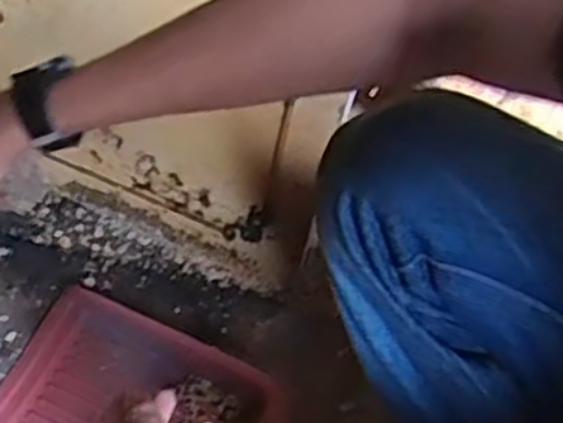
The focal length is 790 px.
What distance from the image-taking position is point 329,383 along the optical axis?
0.881m

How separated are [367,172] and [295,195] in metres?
0.336

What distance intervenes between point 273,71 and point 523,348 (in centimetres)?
20.7

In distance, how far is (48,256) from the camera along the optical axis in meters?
0.900

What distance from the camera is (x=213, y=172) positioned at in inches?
33.07

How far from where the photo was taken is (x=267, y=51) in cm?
42.0

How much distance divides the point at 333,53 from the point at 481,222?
0.397 ft

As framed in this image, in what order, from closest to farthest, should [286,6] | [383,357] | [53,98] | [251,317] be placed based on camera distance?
[286,6], [53,98], [383,357], [251,317]

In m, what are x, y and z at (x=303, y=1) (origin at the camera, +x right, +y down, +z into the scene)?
(0.008, -0.101, 0.404)

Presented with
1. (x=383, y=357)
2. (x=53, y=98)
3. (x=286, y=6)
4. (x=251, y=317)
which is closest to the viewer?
(x=286, y=6)

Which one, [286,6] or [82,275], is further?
[82,275]

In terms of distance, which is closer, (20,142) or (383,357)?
(20,142)

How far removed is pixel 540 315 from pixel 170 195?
1.647 ft

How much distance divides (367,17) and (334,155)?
132 mm

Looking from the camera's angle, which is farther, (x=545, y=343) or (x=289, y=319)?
(x=289, y=319)

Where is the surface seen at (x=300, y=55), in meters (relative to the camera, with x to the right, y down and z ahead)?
(0.007, -0.078, 0.419)

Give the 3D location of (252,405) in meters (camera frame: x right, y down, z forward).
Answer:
(-0.028, 0.186, 0.753)

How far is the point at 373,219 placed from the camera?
460 mm

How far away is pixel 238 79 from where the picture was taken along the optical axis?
1.422 ft

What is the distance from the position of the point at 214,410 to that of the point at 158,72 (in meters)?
0.421

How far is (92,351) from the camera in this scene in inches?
31.65

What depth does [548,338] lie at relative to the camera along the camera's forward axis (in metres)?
0.458

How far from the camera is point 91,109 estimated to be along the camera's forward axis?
451mm
